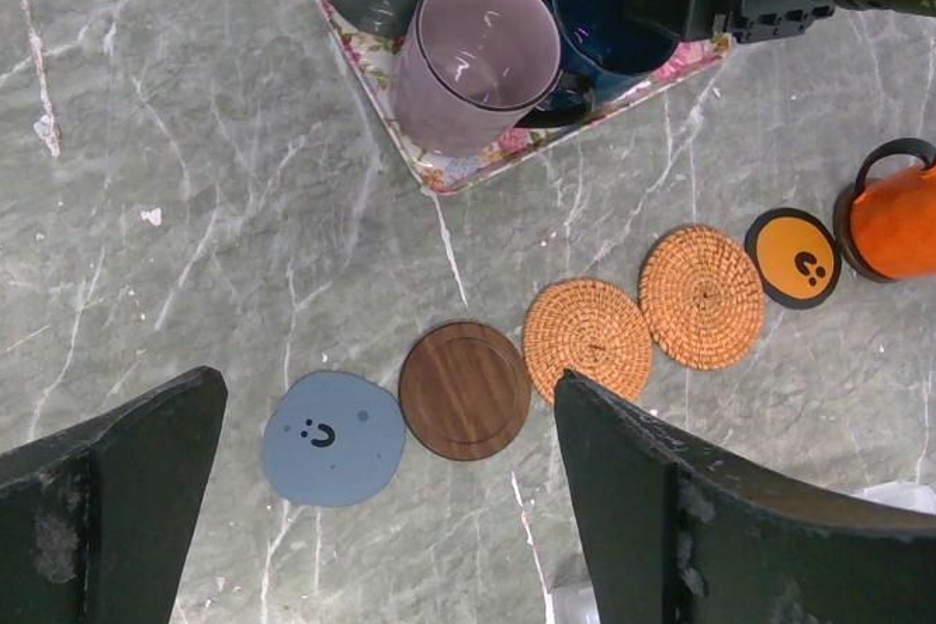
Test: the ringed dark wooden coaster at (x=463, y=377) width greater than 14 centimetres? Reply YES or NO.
NO
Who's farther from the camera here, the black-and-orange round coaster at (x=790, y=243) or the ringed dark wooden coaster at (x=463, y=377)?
black-and-orange round coaster
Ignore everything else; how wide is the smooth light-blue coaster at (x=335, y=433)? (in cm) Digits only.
8.7
